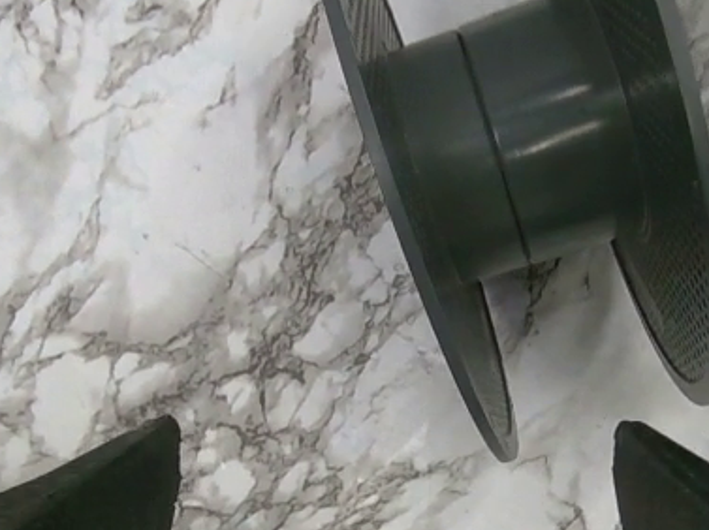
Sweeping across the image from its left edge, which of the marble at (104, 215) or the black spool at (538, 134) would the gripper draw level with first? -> the marble
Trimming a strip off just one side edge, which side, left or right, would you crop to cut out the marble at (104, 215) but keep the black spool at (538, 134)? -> left
